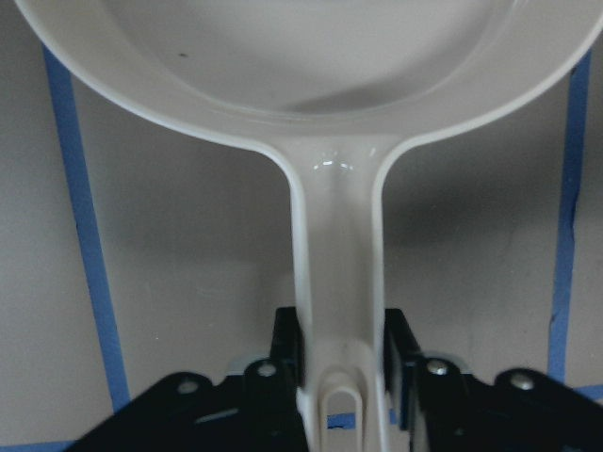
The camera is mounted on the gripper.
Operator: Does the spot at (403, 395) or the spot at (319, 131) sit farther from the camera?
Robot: spot at (319, 131)
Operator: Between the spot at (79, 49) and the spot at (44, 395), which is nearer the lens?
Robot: spot at (79, 49)
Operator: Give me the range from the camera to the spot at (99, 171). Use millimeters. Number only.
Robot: 207
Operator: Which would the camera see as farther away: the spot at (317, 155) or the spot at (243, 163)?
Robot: spot at (243, 163)
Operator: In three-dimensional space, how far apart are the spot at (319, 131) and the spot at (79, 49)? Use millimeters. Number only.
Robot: 84
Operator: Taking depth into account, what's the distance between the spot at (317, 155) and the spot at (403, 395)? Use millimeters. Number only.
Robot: 80
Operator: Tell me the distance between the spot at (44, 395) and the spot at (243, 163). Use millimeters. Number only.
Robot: 162
